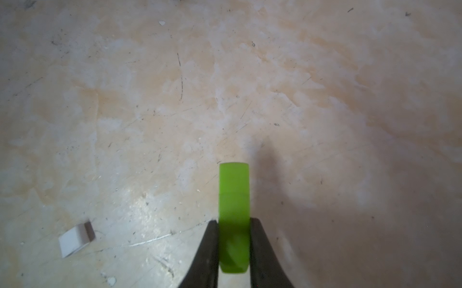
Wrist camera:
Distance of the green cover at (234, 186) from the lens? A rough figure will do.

~9 centimeters.

